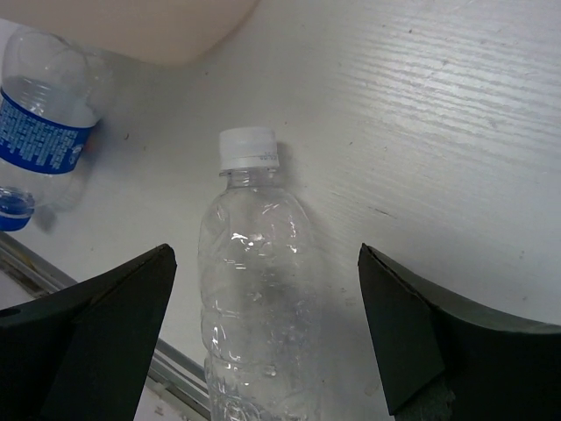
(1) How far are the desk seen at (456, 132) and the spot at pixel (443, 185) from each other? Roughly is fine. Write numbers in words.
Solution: Three centimetres.
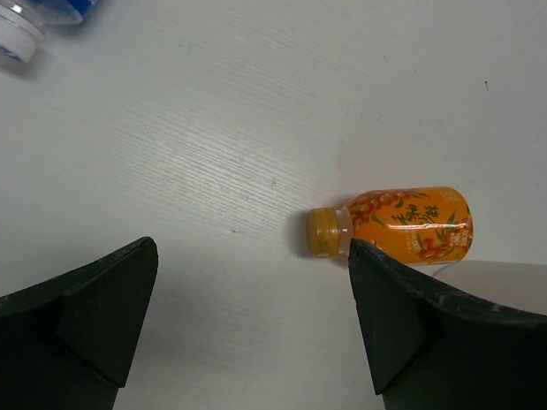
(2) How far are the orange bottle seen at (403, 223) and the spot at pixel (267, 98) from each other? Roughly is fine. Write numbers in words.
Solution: Fifteen centimetres.
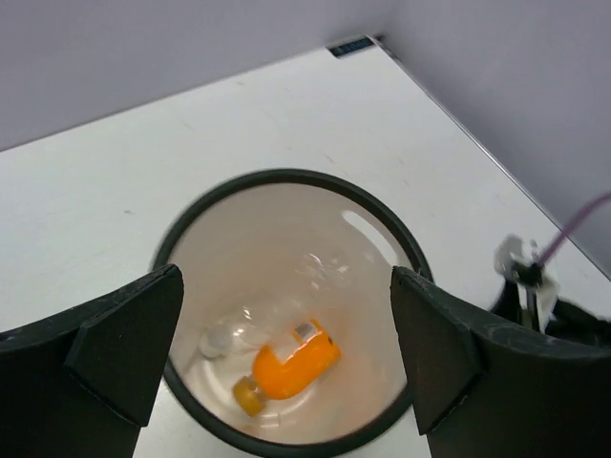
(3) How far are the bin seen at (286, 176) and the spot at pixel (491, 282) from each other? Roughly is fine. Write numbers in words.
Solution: Forty-three centimetres.
